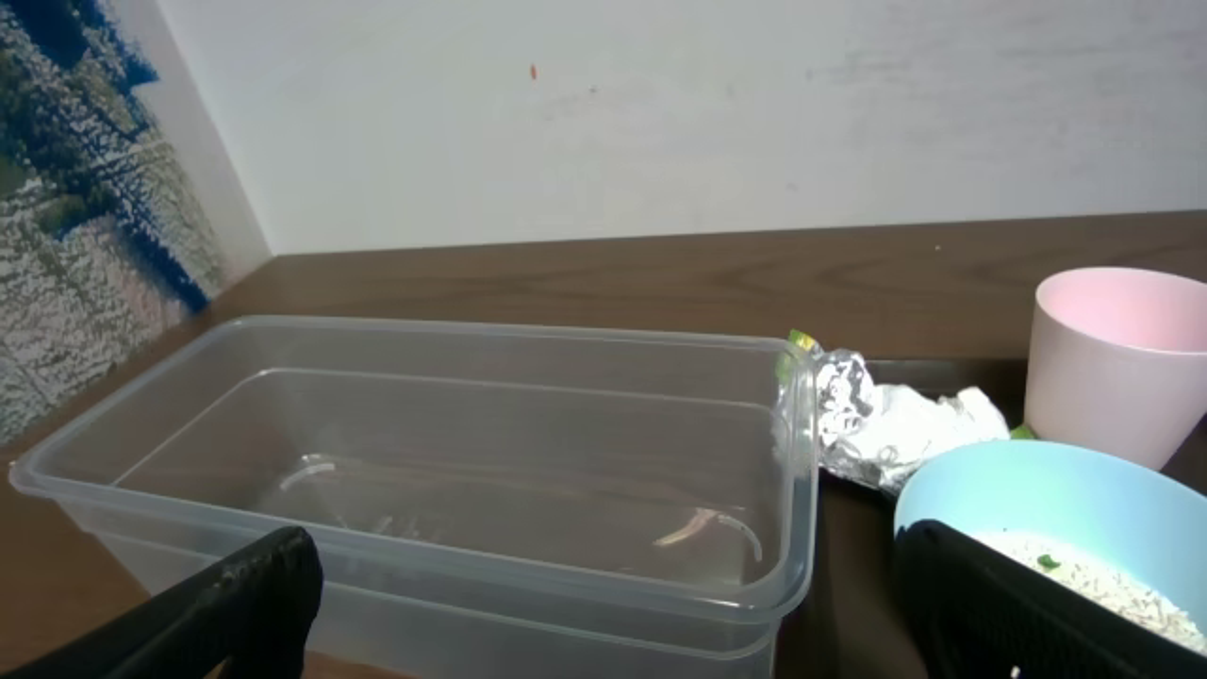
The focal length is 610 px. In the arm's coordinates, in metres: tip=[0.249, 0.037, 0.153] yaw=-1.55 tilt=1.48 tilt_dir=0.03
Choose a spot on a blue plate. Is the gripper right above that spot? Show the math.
Blue plate: at (1058, 491)
Where the gripper would land: below the image
Offset right in the image ~ 0.175 m
Offset up in the image ~ 0.118 m
Image right, in the arm's axes = (cos(yaw), sin(yaw)) = (cos(-1.55), sin(-1.55)) = (0.021, -1.000)
Image up, in the arm's axes = (-sin(yaw), cos(yaw)) = (1.000, 0.021)
Move = offset right * image right + offset up * image up = 0.175 * (0.021, -1.000) + 0.118 * (1.000, 0.021) = (0.122, -0.173) m
New position = tip + move = (0.249, 0.037) + (0.122, -0.173) = (0.371, -0.136) m
Distance to move = sqrt(0.122**2 + (-0.173)**2) = 0.212 m
Lined up (within 0.02 m)? 0.212 >= 0.02, so no
